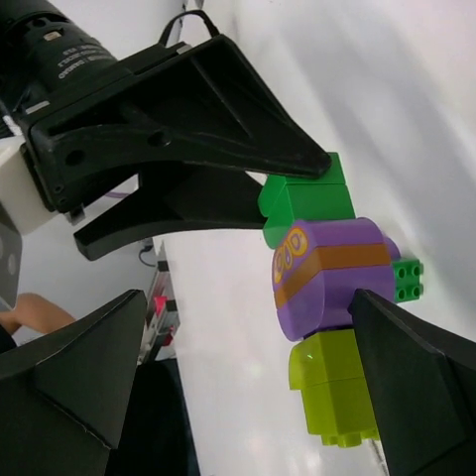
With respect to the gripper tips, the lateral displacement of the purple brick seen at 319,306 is 0.028 m to the right.
